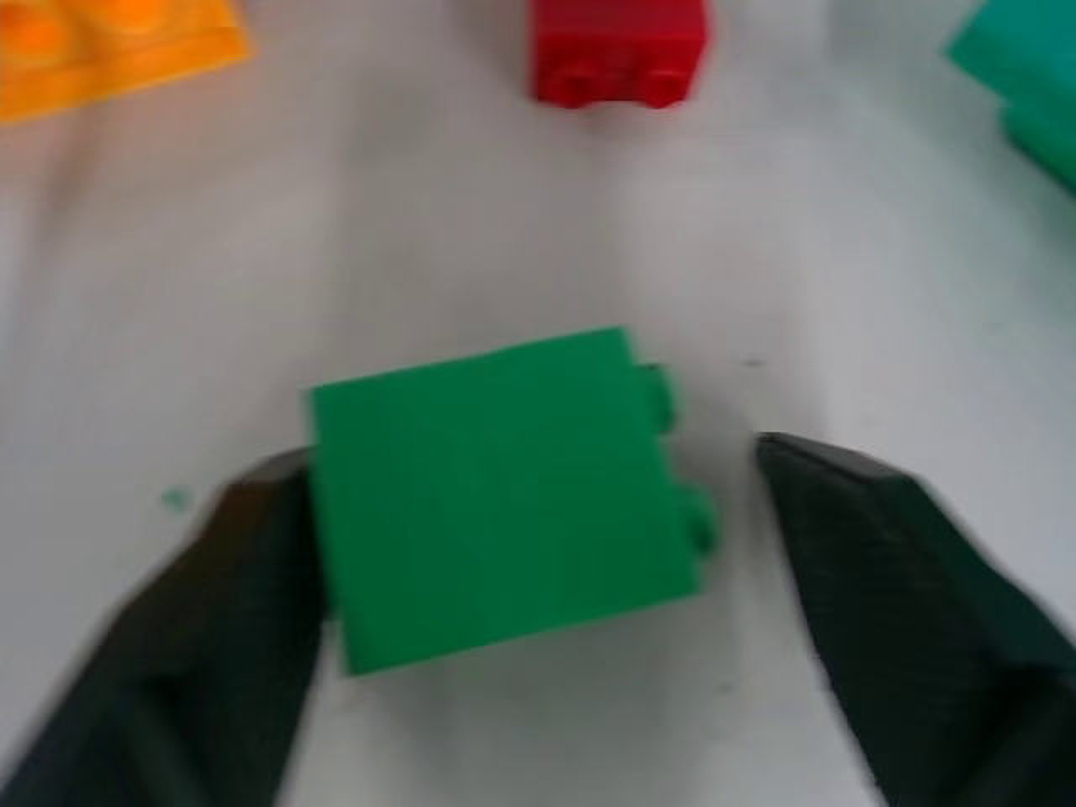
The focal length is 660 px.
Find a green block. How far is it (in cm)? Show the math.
Pixel: (506, 491)
Endpoints: (318, 534), (667, 462)
Size in pixels = √((667 - 318)² + (534 - 462)²) = 356 px
True size ≈ 4.4 cm
Depth = focal length · true size / size in pixels = 660 · 4.4 / 356 = 8.2 cm
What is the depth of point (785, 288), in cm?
11.8
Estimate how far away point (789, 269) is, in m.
0.119
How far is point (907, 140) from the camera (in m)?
0.126
